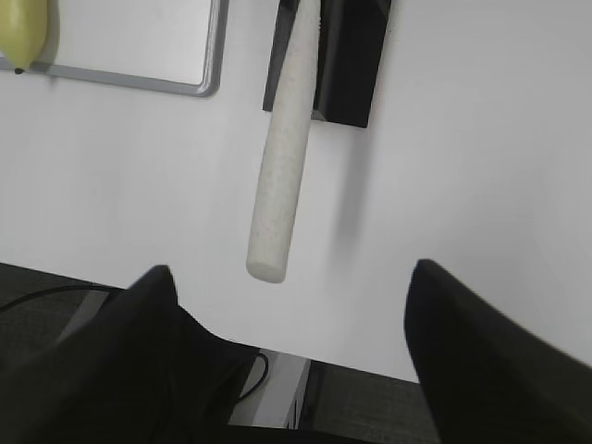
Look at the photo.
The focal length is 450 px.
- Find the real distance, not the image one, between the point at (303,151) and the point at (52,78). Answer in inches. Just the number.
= 10.1
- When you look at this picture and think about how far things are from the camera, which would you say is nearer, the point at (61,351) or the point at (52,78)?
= point at (61,351)
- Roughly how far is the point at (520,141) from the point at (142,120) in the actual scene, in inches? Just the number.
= 10.9
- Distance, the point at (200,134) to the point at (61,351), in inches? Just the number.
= 11.0
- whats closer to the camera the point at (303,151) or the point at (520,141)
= point at (303,151)
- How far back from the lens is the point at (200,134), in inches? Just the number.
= 13.6
